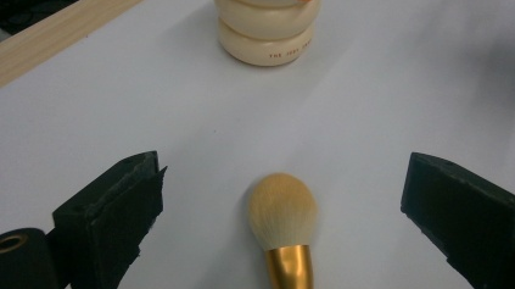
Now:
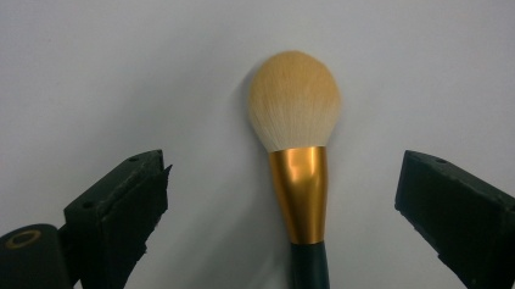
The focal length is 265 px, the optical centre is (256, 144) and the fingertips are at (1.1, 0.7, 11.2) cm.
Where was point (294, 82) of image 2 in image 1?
[280, 195]
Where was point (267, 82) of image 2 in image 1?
[261, 196]
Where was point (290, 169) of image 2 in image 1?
[283, 264]
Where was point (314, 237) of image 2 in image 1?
out of view
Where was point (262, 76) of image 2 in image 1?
[257, 191]
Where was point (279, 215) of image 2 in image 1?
out of view
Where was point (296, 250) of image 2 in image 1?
out of view
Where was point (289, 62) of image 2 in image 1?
[276, 180]
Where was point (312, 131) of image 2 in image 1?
[297, 232]
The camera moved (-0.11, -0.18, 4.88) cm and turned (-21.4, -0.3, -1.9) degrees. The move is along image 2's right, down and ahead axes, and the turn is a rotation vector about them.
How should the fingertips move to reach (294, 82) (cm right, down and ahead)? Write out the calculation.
In image 1: (280, 195)
Lens distortion: small
With the camera's turn undone = (280, 195) rotated by (21.4, 0.3, 1.9) degrees = (281, 96)
Parallax in y = 96 - 82 = 14 px
Pixels from centre = 96 - 144 = -48 px
Depth = (focal length * move down - pixels from centre * move ahead) / parallax = (265 * (-0.18) - (-48) * 4.88) / 14 = (-47.7 - (-234.24)) / 14 = 186.54 / 14 = 13.3 cm
Right of the camera = (x - centre x) * depth / focal length = (294 - 256) * 13.3 / 265 = 1.9 cm
Down from the camera = (y - centre y) * depth / focal length = (82 - 144) * 13.3 / 265 = -3.1 cm
Offset = (right, down, depth) - fingertips = (1.9, -3.1, 13.3) - (1.1, 0.7, 11.2) = (0.8, -3.8, 2.1) cm
Would closing now pinch that exact spot? no
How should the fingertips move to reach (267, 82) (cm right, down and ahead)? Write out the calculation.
In image 1: (261, 196)
Lens distortion: small
With the camera's turn undone = (261, 196) rotated by (21.4, 0.3, 1.9) degrees = (262, 96)
Parallax in y = 96 - 82 = 14 px
Pixels from centre = 96 - 144 = -48 px
Depth = (focal length * move down - pixels from centre * move ahead) / parallax = (265 * (-0.18) - (-48) * 4.88) / 14 = (-47.7 - (-234.24)) / 14 = 186.54 / 14 = 13.3 cm
Right of the camera = (x - centre x) * depth / focal length = (267 - 256) * 13.3 / 265 = 0.6 cm
Down from the camera = (y - centre y) * depth / focal length = (82 - 144) * 13.3 / 265 = -3.1 cm
Offset = (right, down, depth) - fingertips = (0.6, -3.1, 13.3) - (1.1, 0.7, 11.2) = (-0.5, -3.8, 2.1) cm
Would closing now pinch that exact spot? no
